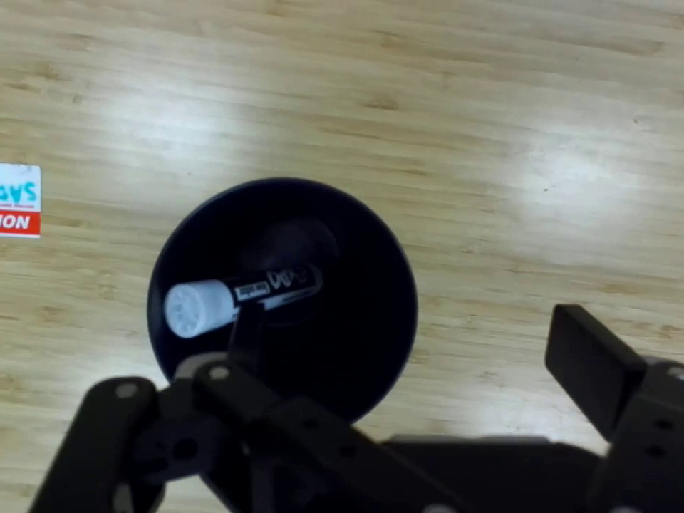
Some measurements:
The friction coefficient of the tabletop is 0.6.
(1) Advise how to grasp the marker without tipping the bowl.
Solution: grip its barrel gently and lift straight up
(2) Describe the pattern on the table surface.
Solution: light wood grain with streaks
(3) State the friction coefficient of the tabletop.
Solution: 0.6
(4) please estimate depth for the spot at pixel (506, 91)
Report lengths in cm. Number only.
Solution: 28.8
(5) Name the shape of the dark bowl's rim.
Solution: round
